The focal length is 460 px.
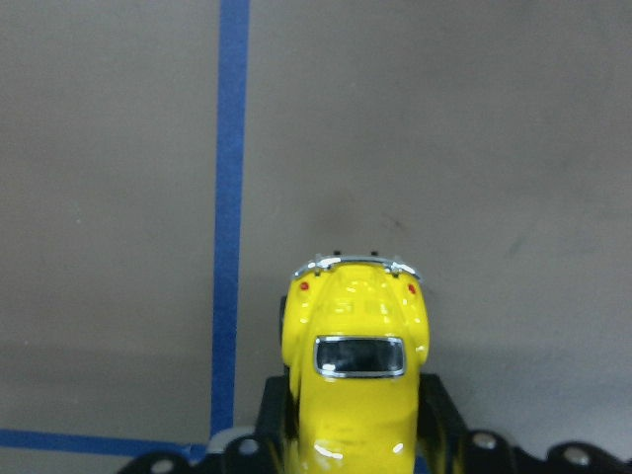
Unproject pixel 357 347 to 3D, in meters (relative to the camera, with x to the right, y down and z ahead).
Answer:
(0.011, 0.034, 0.139)

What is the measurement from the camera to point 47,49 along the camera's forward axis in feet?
0.542

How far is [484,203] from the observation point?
18.1 centimetres

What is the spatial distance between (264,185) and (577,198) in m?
0.124

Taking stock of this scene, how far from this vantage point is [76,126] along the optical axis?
17.3cm

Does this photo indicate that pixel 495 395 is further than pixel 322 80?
Yes

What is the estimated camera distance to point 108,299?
192 mm

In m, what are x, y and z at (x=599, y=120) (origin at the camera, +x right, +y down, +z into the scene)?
(0.105, -0.043, 0.172)

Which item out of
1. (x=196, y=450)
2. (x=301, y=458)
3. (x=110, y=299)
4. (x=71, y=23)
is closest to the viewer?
(x=301, y=458)

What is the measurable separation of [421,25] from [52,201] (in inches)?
6.15

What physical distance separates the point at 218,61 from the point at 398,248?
0.099m

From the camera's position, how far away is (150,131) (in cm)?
17.3

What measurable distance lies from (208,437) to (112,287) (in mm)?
83

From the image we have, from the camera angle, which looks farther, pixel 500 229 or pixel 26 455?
pixel 26 455

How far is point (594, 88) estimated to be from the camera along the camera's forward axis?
16.9cm

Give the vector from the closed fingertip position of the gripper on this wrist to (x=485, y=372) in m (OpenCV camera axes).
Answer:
(0.062, 0.002, 0.043)

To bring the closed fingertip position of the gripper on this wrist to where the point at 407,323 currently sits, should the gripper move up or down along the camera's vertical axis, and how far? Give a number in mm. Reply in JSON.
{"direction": "up", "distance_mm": 31}

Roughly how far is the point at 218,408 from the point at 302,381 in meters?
0.086

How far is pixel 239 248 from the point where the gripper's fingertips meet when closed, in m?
0.075

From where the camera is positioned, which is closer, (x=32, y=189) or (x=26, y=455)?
(x=32, y=189)

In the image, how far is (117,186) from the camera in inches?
7.05

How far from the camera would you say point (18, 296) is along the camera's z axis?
19.2cm

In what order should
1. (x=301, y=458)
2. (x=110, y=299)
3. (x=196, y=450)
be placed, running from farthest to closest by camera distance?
(x=196, y=450)
(x=110, y=299)
(x=301, y=458)

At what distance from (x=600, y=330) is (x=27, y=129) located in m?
0.248

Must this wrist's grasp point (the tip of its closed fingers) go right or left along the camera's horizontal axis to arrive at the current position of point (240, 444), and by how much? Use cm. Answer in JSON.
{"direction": "left", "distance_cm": 3.0}

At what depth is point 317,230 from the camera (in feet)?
0.604

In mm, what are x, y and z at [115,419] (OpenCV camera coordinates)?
(-95, 85, 209)
